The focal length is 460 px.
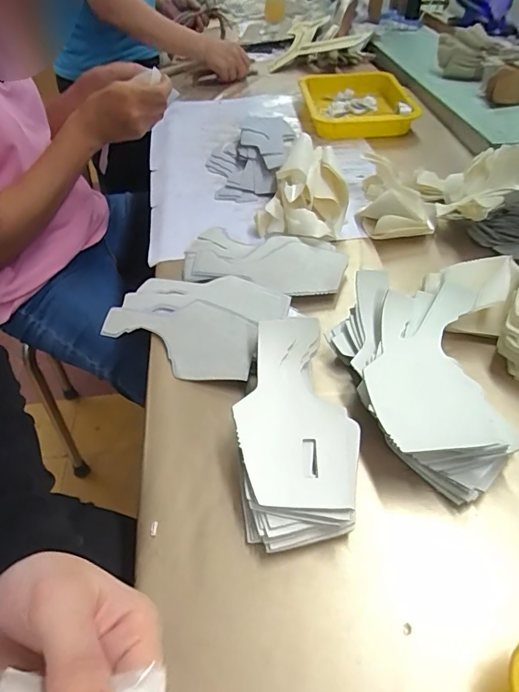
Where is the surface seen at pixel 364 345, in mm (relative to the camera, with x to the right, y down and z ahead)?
(102, -1, 448)

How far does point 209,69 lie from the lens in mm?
1002

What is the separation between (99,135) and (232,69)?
476 mm

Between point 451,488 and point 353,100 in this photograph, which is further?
point 353,100

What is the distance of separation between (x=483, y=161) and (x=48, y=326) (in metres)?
0.710

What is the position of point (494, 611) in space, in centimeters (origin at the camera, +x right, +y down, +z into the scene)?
(16.2, 18.3, 31.7)

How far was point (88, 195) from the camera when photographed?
0.820 m

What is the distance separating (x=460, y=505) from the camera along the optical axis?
0.364 m

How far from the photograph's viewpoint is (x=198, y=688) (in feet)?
0.952

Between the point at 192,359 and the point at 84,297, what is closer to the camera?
the point at 192,359

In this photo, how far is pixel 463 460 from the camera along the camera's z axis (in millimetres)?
356

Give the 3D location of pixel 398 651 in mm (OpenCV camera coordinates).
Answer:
(91, 199, 301)

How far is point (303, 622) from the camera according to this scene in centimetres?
31.5

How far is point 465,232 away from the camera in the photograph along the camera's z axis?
1.978ft

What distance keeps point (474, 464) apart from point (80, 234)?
0.690 m

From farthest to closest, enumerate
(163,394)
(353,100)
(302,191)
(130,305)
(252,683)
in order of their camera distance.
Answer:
1. (353,100)
2. (302,191)
3. (130,305)
4. (163,394)
5. (252,683)

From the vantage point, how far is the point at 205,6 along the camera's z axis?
1.064m

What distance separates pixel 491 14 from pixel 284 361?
3.543 feet

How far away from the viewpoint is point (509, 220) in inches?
21.64

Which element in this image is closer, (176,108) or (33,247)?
(33,247)

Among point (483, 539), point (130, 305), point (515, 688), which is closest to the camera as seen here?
point (515, 688)

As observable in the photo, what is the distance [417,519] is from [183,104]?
2.979 ft

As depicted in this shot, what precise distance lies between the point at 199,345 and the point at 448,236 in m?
0.376
